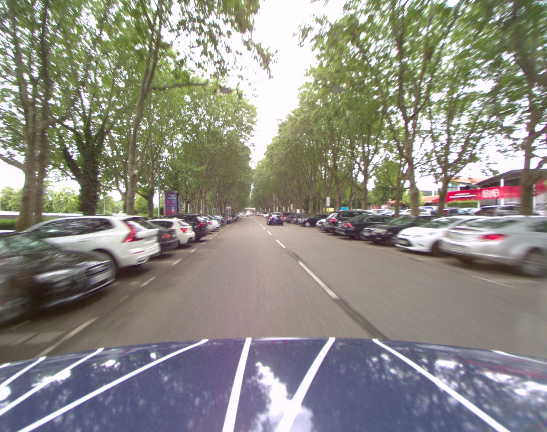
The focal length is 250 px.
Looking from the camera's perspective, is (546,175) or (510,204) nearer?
(546,175)

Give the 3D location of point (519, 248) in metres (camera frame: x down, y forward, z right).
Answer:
(0.76, 6.40, 5.65)

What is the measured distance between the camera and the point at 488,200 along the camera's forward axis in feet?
157

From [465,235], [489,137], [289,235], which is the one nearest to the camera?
[465,235]

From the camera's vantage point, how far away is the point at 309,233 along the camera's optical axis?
62.2ft

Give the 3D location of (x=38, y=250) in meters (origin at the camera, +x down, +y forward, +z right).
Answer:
(0.73, 4.65, -4.92)

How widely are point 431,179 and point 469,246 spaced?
3198 cm

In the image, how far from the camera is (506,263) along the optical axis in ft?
21.1

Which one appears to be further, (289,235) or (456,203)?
(456,203)

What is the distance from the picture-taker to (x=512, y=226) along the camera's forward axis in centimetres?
638

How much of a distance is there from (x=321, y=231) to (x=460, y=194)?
145 ft

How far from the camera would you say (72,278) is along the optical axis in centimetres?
372

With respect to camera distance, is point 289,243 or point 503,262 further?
point 289,243

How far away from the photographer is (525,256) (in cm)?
644

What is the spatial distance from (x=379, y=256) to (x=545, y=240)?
4.10m

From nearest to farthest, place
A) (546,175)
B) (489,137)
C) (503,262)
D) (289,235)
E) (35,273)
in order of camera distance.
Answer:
1. (35,273)
2. (503,262)
3. (546,175)
4. (289,235)
5. (489,137)

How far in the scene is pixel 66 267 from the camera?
3971 millimetres

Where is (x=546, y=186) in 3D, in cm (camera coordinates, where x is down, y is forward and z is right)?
(-102, 972, 946)

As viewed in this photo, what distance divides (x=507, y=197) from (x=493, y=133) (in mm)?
29390

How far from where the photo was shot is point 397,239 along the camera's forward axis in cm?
1180

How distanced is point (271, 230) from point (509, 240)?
1611cm

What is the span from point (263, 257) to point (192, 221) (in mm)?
6028

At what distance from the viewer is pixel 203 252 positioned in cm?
1061
